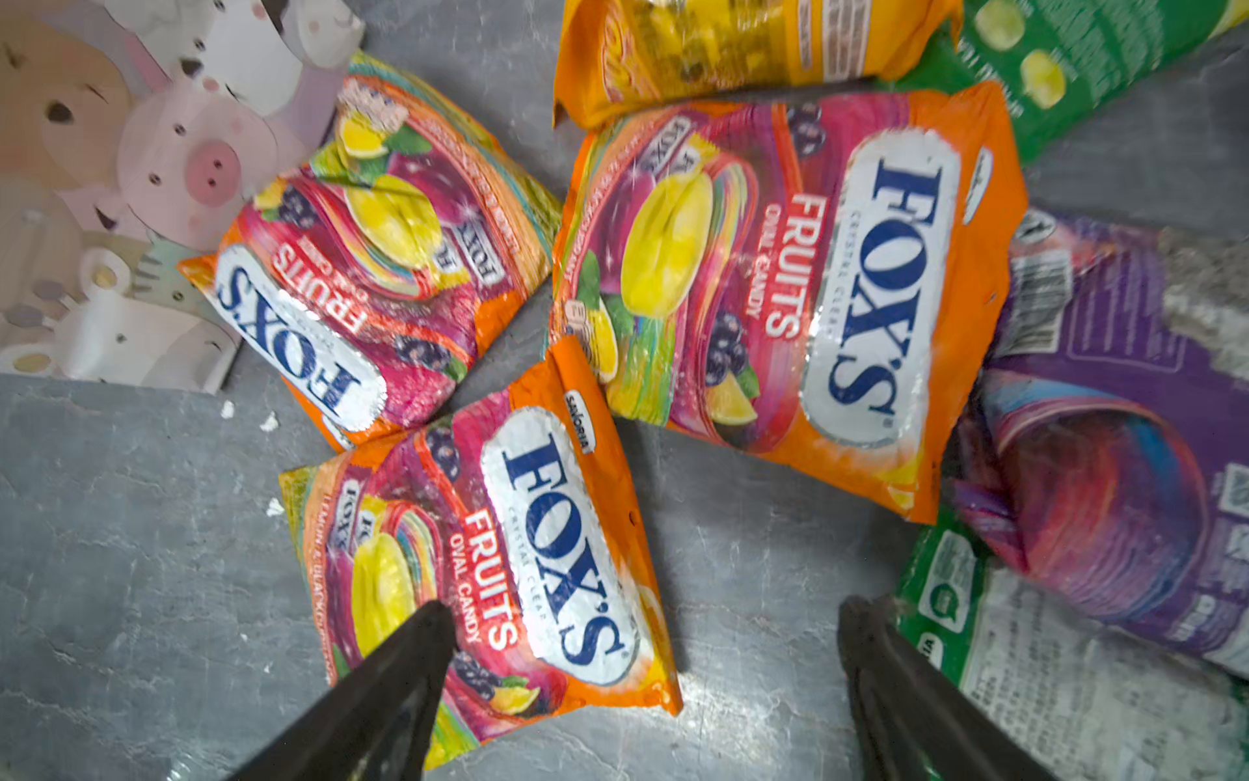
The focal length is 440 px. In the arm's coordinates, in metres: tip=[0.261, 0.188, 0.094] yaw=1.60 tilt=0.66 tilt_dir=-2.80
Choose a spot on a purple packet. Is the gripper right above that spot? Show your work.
Purple packet: pixel (1114, 440)
Going straight down, the gripper lands at: (687, 540)
Error right in the picture ≈ 0.126 m
Error up in the picture ≈ 0.036 m
Picture right, in the arm's axes = (cos(yaw), sin(yaw)) = (cos(1.60), sin(1.60)) = (-0.029, 1.000)
Picture up, in the arm's axes = (-sin(yaw), cos(yaw)) = (-1.000, -0.029)
Move = error right × picture right + error up × picture up = 0.126 × (-0.029, 1.000) + 0.036 × (-1.000, -0.029) = (-0.040, 0.125) m
New position = tip + move = (0.261, 0.188) + (-0.040, 0.125) = (0.221, 0.313) m
Length of the move = √((-0.040)² + 0.125²) = 0.131 m
Lined up (within 0.02 m)? 0.131 ≥ 0.02, so no
